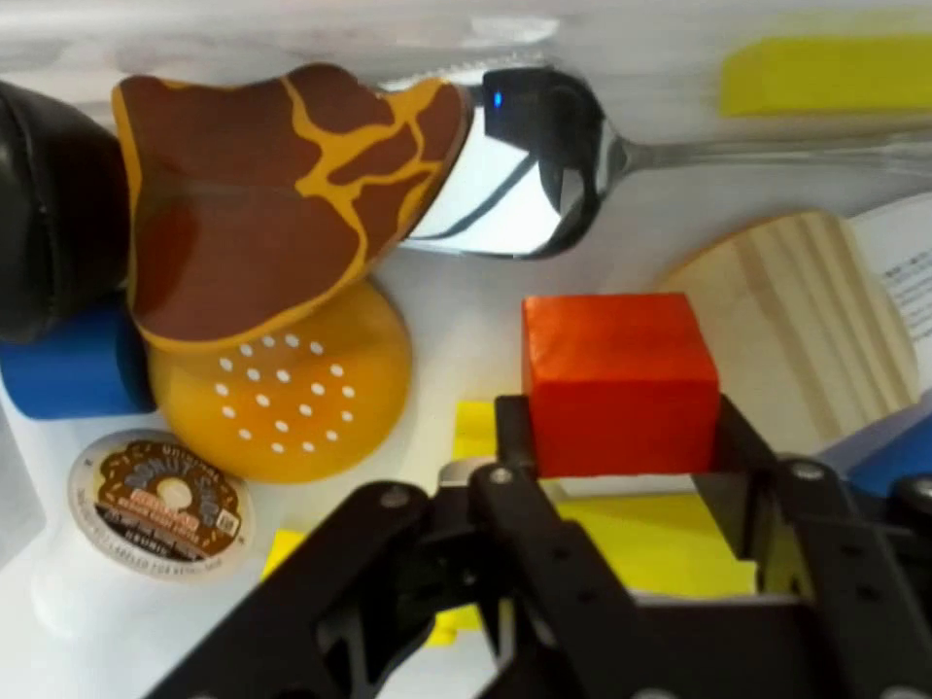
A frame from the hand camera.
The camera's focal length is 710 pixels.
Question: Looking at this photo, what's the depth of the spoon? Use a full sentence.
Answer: The range from the camera to the spoon is 18.7 centimeters.

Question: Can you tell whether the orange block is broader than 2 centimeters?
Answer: Yes

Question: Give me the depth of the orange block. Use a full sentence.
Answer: The orange block is at a depth of 15.0 centimeters.

